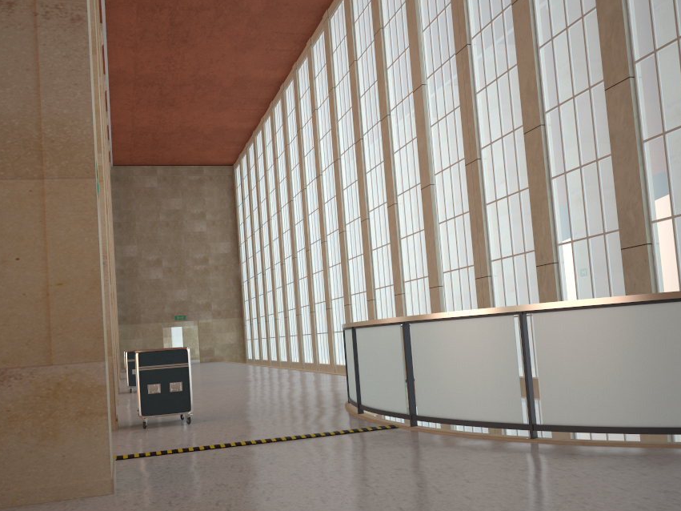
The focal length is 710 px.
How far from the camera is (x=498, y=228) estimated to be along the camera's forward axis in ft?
67.3

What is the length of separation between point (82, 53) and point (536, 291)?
13.7m

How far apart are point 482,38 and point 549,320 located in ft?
45.8

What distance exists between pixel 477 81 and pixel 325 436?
1389 cm

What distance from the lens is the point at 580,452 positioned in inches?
319

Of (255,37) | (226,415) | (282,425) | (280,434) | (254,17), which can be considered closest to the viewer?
(280,434)

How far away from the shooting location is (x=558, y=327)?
902 cm

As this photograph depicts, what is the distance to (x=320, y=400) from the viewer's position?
17.2 meters

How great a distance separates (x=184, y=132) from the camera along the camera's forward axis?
174ft

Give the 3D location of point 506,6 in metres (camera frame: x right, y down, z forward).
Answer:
(4.53, -6.75, 19.68)

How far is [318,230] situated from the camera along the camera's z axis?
38302mm

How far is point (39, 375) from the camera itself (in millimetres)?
7577

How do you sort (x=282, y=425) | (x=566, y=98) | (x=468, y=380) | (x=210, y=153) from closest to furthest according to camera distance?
(x=468, y=380) → (x=282, y=425) → (x=566, y=98) → (x=210, y=153)

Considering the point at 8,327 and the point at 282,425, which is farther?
the point at 282,425

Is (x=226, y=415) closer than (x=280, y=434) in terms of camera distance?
No

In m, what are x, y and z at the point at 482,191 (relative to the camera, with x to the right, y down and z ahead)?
(4.19, -1.88, 21.15)

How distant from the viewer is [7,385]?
7.47m

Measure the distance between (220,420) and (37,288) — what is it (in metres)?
7.27

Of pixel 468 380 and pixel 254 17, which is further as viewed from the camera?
pixel 254 17

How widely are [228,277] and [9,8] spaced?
5494cm

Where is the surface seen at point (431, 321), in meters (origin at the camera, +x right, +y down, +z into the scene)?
(1.37, 1.00, 10.65)

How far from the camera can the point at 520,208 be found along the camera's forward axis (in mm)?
19310

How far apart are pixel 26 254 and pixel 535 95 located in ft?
46.2
